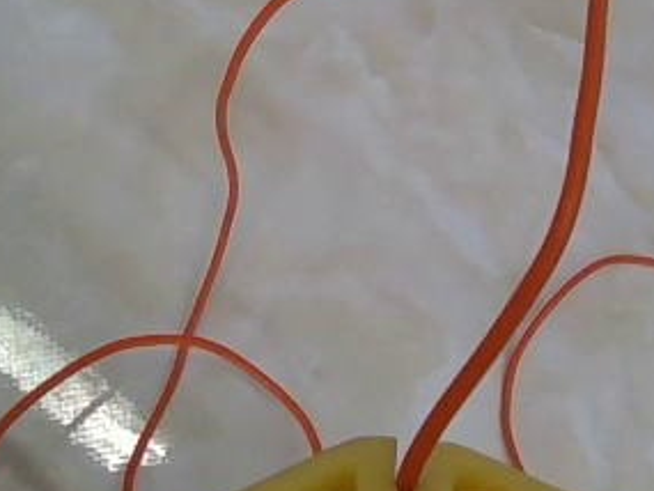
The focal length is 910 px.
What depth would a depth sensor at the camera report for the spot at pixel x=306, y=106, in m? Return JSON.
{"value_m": 0.21}
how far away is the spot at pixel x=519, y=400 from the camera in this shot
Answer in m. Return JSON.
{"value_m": 0.20}
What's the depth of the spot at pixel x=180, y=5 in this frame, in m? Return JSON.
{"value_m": 0.21}
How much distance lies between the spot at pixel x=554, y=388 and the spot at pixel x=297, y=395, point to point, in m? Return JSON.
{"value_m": 0.06}
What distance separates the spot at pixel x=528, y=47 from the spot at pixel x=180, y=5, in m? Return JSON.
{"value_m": 0.09}
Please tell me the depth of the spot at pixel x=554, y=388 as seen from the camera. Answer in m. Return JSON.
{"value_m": 0.20}
